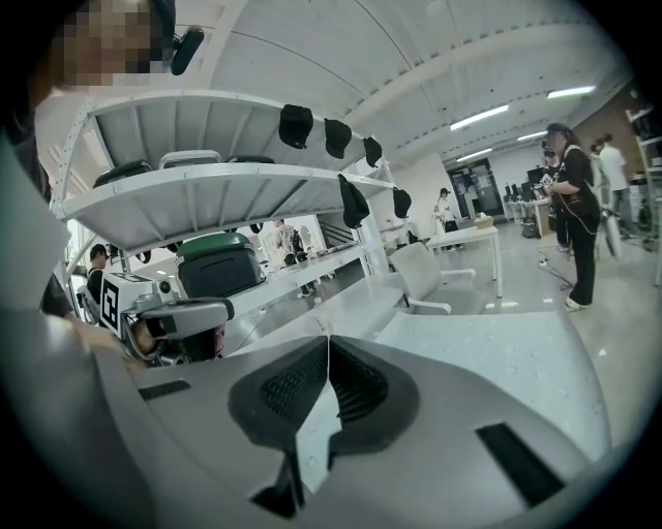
Prompt: Give the depth of the point at (308, 305) relative to the camera. In inches, please. Format: JSON
Response: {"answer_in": 110.8}

Prompt: Give the depth of the point at (282, 322) relative to the camera. In inches, please. Format: JSON
Response: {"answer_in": 91.2}

Prompt: Give the depth of the point at (265, 340) relative to the camera. In inches, please. Format: JSON
Response: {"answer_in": 34.4}

Prompt: Give the depth of the point at (464, 307) relative to the camera. In inches, please. Format: JSON
Response: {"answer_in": 34.2}

Prompt: Give the depth of the point at (306, 333) relative to the camera. In inches, please. Format: JSON
Response: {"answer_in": 33.5}

